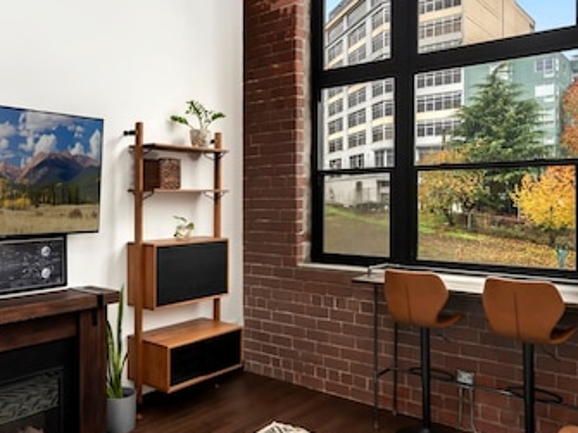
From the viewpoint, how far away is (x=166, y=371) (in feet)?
12.4

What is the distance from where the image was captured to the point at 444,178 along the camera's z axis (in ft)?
13.5

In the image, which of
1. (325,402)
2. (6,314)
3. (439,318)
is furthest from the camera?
(325,402)

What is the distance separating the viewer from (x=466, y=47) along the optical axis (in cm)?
395

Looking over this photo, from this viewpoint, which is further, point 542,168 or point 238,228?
point 238,228

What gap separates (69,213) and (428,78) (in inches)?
110

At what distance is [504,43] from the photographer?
381 cm

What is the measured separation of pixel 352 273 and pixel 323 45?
1997mm

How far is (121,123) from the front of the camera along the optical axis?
3.90m

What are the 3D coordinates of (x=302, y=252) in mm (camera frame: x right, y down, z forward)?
(107, 308, 4653)

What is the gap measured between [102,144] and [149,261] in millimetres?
900

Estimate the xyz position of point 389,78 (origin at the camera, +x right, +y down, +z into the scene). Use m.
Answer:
(0.79, -1.10, 4.34)

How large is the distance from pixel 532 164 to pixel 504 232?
0.50 metres

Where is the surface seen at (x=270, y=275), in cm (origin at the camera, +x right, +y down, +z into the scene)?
(-18, 51, 477)

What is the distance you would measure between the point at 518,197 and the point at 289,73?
2.07 m

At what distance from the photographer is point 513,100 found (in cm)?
382

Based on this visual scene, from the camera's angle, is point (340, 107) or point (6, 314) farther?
point (340, 107)

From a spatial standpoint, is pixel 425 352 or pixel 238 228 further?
pixel 238 228

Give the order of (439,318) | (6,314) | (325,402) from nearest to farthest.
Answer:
1. (6,314)
2. (439,318)
3. (325,402)

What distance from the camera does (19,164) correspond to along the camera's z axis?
316 cm

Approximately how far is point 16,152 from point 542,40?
3439 mm

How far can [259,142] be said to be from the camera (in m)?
4.81

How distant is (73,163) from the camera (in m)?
3.47
